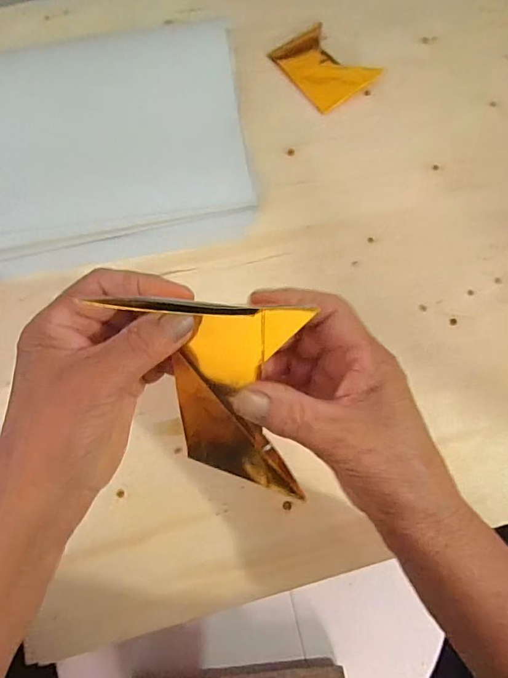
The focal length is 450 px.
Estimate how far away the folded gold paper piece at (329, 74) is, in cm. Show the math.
Opposite edges: (299, 33), (356, 96)
True span ≈ 8.7 cm
Span in the image = √((356 - 299)² + (96 - 33)²) = 85 px
Distance = focal length × true span / span in the image = 450 × 8.7 / 85 = 46.1 cm
